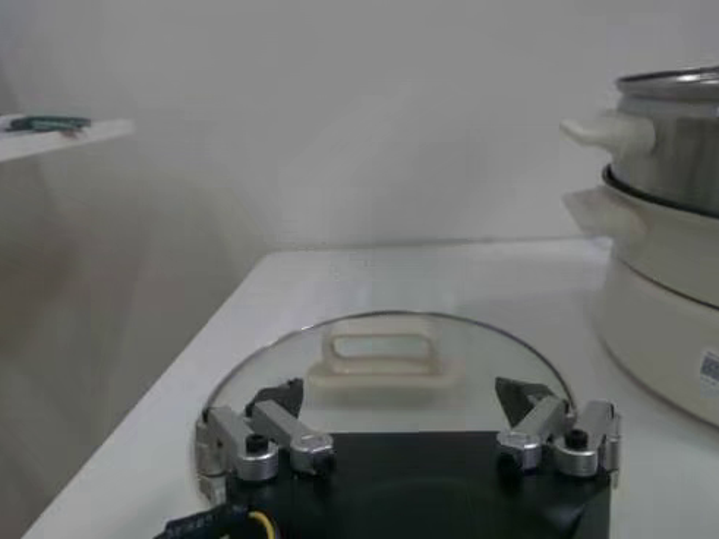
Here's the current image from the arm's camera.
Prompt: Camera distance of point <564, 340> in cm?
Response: 43.0 cm

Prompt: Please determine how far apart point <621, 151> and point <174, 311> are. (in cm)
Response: 68.5 cm

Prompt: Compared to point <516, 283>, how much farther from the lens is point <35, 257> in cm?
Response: 22.7 cm

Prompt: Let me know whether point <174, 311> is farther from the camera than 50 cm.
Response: yes

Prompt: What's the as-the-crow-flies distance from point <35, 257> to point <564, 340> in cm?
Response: 78.6 cm

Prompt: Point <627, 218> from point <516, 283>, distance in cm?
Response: 23.0 cm

